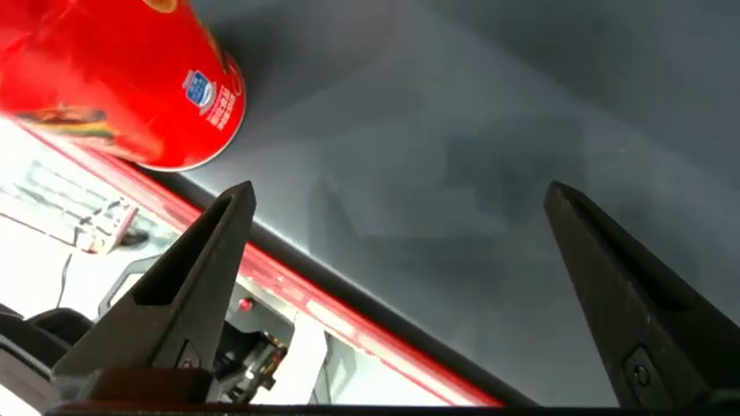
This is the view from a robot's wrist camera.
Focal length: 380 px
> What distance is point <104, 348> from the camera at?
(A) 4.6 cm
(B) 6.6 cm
B
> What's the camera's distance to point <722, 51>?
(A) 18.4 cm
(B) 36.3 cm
A
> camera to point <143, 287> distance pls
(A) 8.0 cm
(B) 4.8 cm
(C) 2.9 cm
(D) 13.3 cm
A
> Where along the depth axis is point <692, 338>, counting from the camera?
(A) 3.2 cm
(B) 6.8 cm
B
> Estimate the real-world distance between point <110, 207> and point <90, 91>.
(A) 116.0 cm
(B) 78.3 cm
A
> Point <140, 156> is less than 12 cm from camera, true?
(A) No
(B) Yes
A
